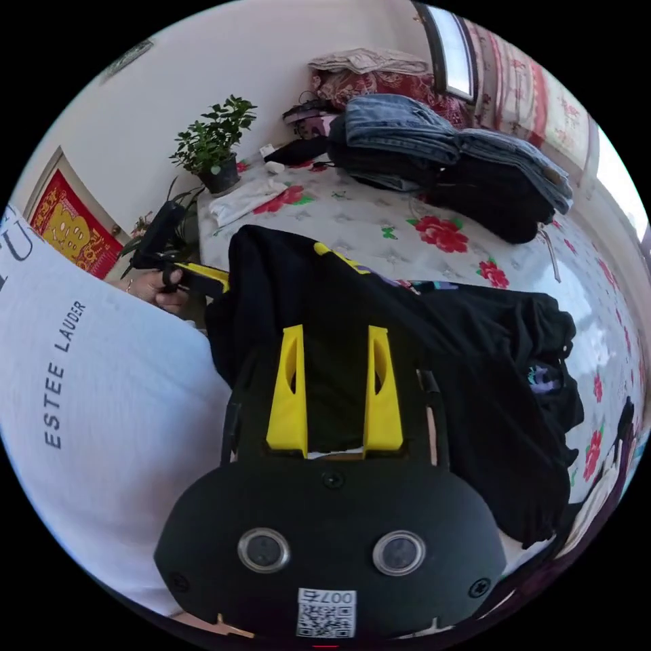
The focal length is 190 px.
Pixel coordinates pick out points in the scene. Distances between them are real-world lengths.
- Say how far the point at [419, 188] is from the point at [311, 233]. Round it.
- 15 inches
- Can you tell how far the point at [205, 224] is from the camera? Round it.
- 23 inches
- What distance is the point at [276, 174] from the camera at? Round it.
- 26 inches
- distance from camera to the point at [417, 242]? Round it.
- 15 inches
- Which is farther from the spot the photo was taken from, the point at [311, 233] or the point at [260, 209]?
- the point at [260, 209]
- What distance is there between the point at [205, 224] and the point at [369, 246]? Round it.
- 25 inches
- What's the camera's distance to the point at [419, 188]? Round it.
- 18 inches
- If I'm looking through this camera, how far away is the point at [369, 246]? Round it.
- 16 inches
